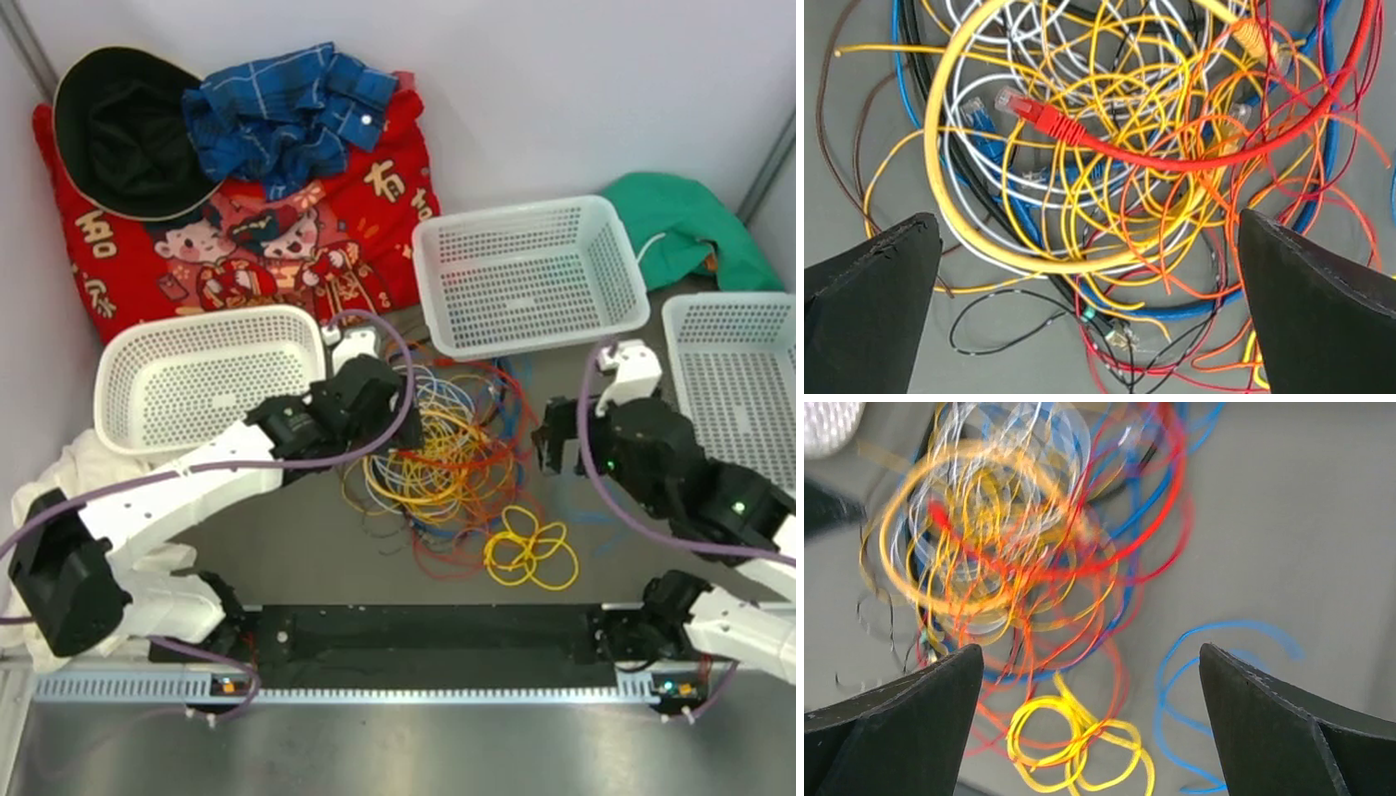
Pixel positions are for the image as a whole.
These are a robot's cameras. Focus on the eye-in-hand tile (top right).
How far forward along the tool axis does the plug at (1038, 112) sit relative to the gripper's fingertips (centimetres)?
Roughly 9.3cm.

How much lateral travel brings the tool tip in line with the plug at (1038, 112) (centimetres)?
About 2.3cm to the left.

